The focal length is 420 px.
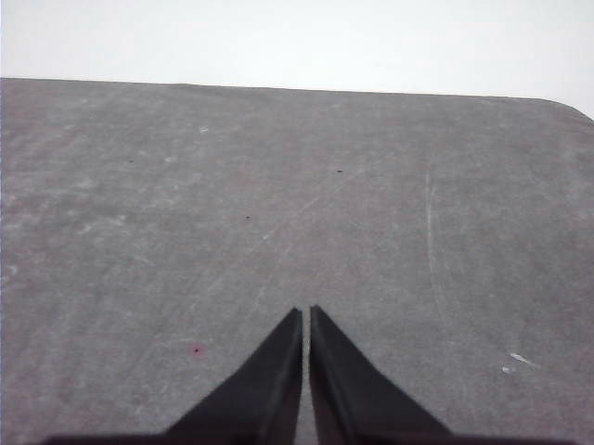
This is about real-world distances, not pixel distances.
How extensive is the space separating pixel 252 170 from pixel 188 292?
0.189 metres

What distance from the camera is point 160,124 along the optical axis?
54.2 cm

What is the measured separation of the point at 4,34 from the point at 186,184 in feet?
1.659

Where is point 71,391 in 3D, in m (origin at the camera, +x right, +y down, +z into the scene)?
(-0.124, 0.091, 0.225)

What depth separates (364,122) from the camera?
572mm

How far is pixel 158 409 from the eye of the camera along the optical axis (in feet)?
0.718

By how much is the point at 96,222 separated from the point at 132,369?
165 millimetres

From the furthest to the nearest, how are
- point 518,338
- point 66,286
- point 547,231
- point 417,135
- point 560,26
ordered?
point 560,26
point 417,135
point 547,231
point 66,286
point 518,338

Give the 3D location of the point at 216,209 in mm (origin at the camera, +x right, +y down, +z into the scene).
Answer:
(-80, -10, 379)

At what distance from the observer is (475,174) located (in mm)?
452

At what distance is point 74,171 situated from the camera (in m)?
0.429

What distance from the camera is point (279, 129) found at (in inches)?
21.35

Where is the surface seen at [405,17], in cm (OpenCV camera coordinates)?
(15.0, -30.6, 63.2)

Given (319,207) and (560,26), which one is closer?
(319,207)

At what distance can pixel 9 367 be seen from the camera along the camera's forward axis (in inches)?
9.26

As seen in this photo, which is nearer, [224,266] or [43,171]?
[224,266]

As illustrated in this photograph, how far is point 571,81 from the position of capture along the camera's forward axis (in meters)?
0.670

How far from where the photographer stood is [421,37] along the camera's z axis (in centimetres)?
64.6

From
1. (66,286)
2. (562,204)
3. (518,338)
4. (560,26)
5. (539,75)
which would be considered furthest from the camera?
(539,75)

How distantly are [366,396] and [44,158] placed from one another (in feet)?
1.595

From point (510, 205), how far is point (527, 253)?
75mm

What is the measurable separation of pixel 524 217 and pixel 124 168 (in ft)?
1.294

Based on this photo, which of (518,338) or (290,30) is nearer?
(518,338)
